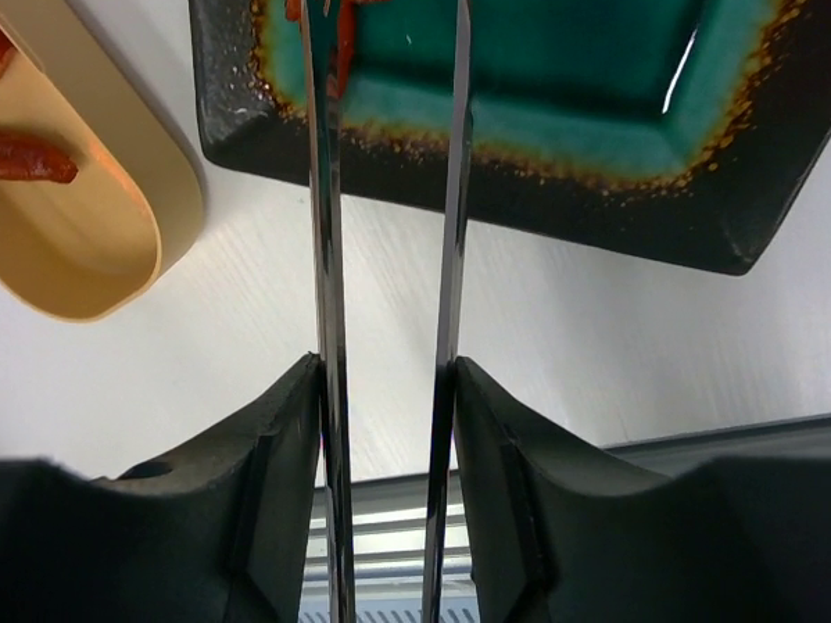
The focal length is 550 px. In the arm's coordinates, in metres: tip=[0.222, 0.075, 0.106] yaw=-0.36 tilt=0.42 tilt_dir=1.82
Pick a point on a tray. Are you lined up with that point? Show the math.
Tray: pixel (79, 247)
Going straight down, the gripper lands at: (445, 228)
Offset right in the image ≈ -0.183 m
Offset up in the image ≈ -0.022 m
Image right, in the arm's axes = (cos(yaw), sin(yaw)) = (cos(-0.36), sin(-0.36)) = (0.936, -0.352)
Image up, in the arm's axes = (-sin(yaw), cos(yaw)) = (0.352, 0.936)
Move = offset right × image right + offset up × image up = -0.183 × (0.936, -0.352) + (-0.022) × (0.352, 0.936) = (-0.179, 0.044) m
Target = tip + move = (0.222, 0.075) + (-0.179, 0.044) = (0.043, 0.119) m
Length of the move = √((-0.179)² + 0.044²) = 0.184 m
Lined up (within 0.02 m)? 0.184 ≥ 0.02, so no
